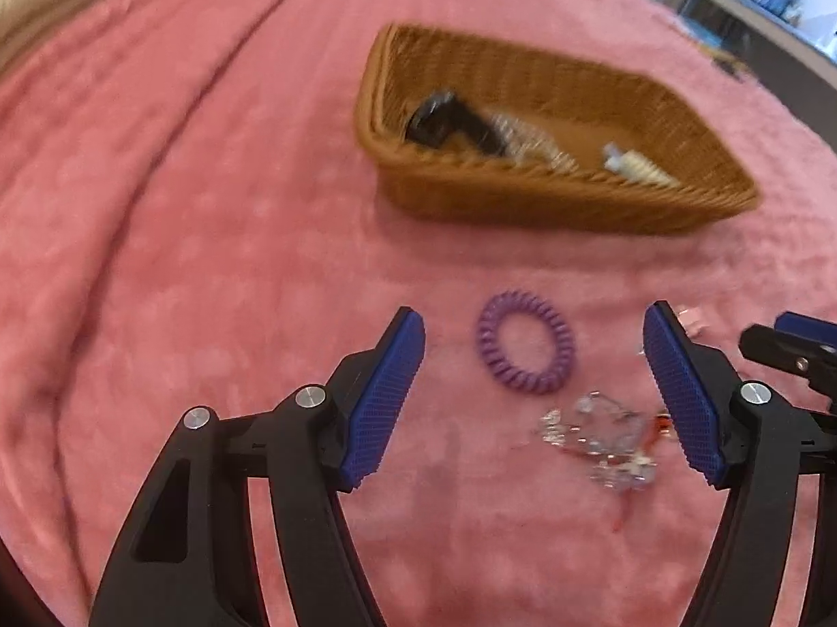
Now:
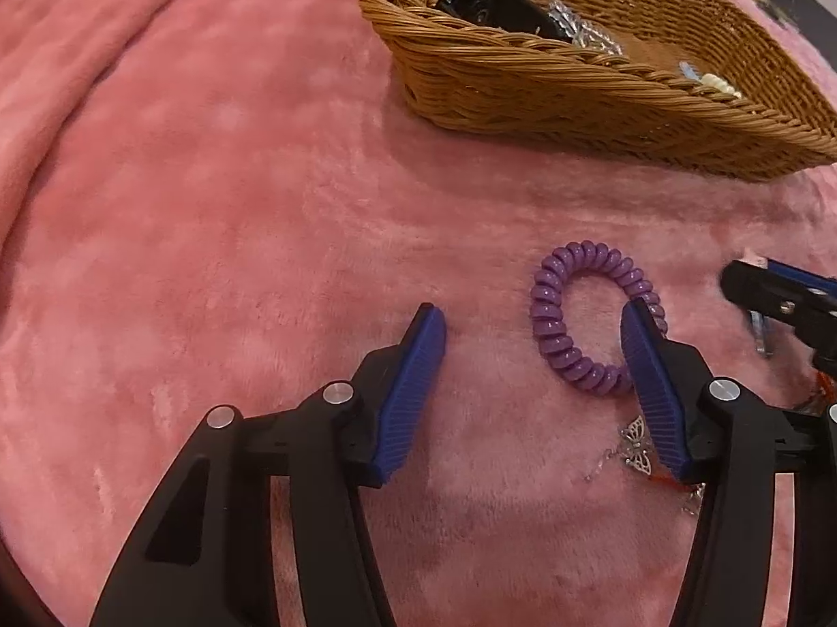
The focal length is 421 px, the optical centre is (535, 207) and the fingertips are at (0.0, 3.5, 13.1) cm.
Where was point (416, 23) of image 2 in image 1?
[392, 154]
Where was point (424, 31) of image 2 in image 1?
[397, 160]
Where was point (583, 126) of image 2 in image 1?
[517, 211]
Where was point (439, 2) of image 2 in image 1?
[409, 125]
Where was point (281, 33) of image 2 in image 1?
[292, 138]
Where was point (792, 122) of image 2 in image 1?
[695, 190]
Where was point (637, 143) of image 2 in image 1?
[562, 218]
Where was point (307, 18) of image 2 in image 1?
[311, 125]
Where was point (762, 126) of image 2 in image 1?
[665, 199]
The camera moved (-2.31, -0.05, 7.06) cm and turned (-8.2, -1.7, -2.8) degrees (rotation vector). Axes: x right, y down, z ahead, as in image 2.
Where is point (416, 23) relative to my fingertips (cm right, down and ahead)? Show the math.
Same point in image 1: (392, 154)
Lens distortion: too large to triangulate
Depth by eye ~ 11.3 cm
Right of the camera ~ -3.5 cm
Down from the camera ~ -5.5 cm
Offset = (right, down, depth) - fingertips = (-3.5, -5.5, 11.3) - (0.0, 3.5, 13.1) = (-3.5, -9.0, -1.8) cm
Would closing now pinch that exact spot? no
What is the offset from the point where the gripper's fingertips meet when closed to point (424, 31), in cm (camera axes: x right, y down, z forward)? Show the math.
Same point in image 1: (397, 160)
Lens distortion: too large to triangulate
Depth by eye ~ 11.2 cm
Right of the camera ~ -3.2 cm
Down from the camera ~ -5.1 cm
Offset = (right, down, depth) - fingertips = (-3.2, -5.1, 11.2) - (0.0, 3.5, 13.1) = (-3.2, -8.6, -1.9) cm
Would closing now pinch that exact spot? no
